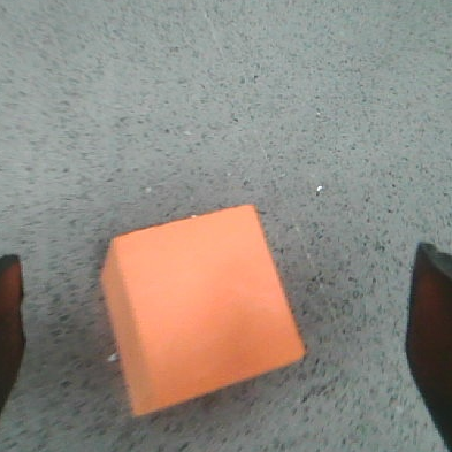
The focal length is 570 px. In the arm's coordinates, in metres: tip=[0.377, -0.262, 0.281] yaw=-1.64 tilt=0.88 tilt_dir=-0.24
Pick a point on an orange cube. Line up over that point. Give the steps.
Orange cube: at (202, 318)
Where the gripper would land: (151, 382)
Gap right in the picture ≈ 0.017 m
Gap up in the picture ≈ 0.022 m
Picture right, in the arm's axes = (cos(yaw), sin(yaw)) = (cos(-1.64), sin(-1.64)) = (-0.069, -0.998)
Picture up, in the arm's axes = (-sin(yaw), cos(yaw)) = (0.998, -0.069)
Move = gap right × picture right + gap up × picture up = 0.017 × (-0.069, -0.998) + 0.022 × (0.998, -0.069) = (0.021, -0.018) m
Target = tip + move = (0.377, -0.262) + (0.021, -0.018) = (0.398, -0.280) m
Length of the move = √(0.021² + (-0.018)²) = 0.028 m
Lined up to begin with (within 0.02 m)? 0.028 ≥ 0.02, so no
